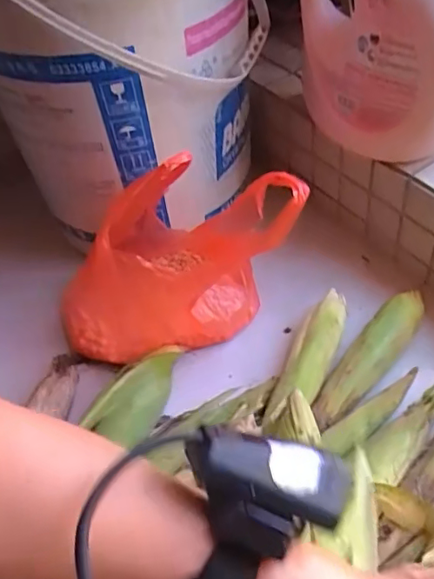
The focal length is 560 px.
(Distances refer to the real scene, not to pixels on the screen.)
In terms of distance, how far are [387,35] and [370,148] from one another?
12.8 cm

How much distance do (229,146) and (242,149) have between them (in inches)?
1.43

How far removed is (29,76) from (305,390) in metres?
0.40

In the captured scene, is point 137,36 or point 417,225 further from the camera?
point 417,225

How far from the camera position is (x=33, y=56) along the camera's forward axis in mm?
507

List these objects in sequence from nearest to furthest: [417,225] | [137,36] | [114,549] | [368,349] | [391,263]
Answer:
1. [114,549]
2. [137,36]
3. [368,349]
4. [417,225]
5. [391,263]

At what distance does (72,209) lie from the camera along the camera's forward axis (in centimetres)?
67.9

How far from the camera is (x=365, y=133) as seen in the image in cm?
59.0

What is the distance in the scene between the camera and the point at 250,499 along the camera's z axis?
0.757ft

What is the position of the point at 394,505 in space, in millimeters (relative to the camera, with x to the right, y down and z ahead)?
(145, 177, 452)

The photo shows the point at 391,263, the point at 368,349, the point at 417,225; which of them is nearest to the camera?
the point at 368,349

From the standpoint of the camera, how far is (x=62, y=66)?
0.51m

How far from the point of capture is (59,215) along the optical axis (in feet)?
2.30

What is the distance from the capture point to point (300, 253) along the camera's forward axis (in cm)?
74.9

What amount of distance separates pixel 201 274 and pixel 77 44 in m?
0.22

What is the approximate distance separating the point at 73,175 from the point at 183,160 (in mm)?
185

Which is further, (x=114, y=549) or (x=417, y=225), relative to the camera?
(x=417, y=225)

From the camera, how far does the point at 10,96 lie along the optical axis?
575 millimetres

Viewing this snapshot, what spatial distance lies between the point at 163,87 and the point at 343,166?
0.25m

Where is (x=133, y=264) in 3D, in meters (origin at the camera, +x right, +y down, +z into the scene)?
(-0.074, -0.022, 0.501)

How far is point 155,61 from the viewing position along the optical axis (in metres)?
0.51

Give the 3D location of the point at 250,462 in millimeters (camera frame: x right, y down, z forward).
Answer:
(14, 72, 231)

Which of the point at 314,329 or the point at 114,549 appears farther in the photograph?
the point at 314,329
